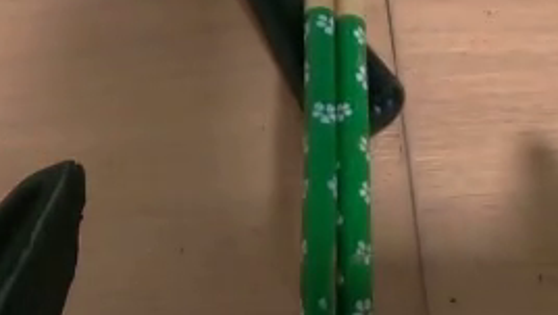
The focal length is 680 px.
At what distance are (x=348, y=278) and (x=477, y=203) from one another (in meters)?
0.044

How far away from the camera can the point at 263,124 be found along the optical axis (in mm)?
180

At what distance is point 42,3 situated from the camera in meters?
0.200

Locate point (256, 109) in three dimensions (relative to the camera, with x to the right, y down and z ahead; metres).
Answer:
(-0.006, -0.013, 0.183)

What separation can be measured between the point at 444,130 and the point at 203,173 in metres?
0.064

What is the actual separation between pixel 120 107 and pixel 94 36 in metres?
0.025

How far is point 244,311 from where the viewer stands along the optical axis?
0.158 meters

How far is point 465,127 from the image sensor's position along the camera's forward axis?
180 mm

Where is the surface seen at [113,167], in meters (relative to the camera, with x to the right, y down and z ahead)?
(-0.042, 0.003, 0.175)

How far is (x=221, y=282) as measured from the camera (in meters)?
0.161

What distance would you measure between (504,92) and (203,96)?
82mm

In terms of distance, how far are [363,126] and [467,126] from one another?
0.036m

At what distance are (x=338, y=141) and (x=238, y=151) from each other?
30 mm

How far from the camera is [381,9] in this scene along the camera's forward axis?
19.9cm

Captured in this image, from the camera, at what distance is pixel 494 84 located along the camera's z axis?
7.33 inches

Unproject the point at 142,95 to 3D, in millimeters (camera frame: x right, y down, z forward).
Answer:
(-36, -17, 186)

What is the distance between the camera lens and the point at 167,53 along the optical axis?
0.192 meters

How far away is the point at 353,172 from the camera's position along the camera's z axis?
15.6 cm
